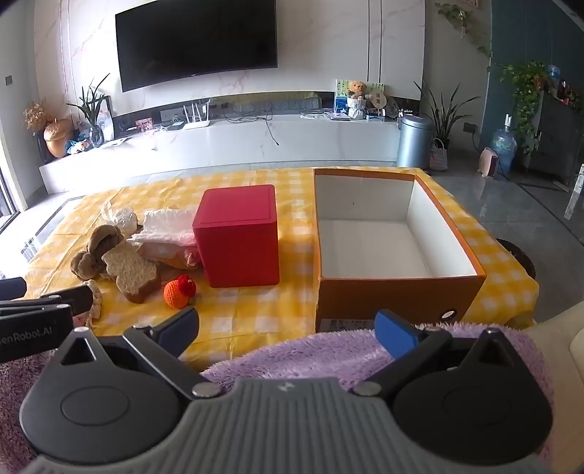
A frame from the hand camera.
Question: Point to the open orange box, then give the depth in meters.
Answer: <394, 292>, 0.285 meters

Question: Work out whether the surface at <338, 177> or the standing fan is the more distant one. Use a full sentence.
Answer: There isn't a standing fan in this view.

Question: Which of the surface at <181, 101> and the surface at <153, 67> is at the front, depth-wise? Use a full sentence.
Answer: Of the two, the surface at <181, 101> and the surface at <153, 67>, the one nearest the camera is the surface at <153, 67>.

